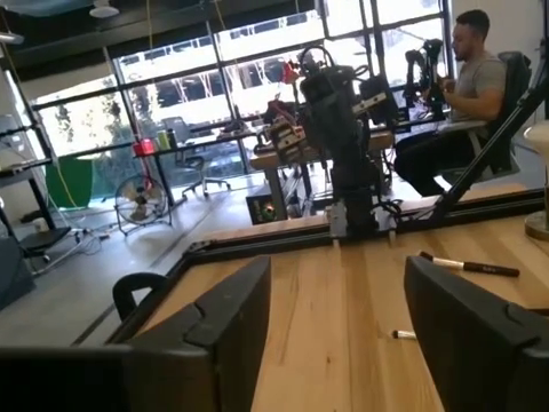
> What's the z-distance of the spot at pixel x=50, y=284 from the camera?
10.8 feet
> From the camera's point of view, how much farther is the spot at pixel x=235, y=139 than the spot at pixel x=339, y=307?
11.8 feet
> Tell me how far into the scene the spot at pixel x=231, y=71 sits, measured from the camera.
13.3 feet
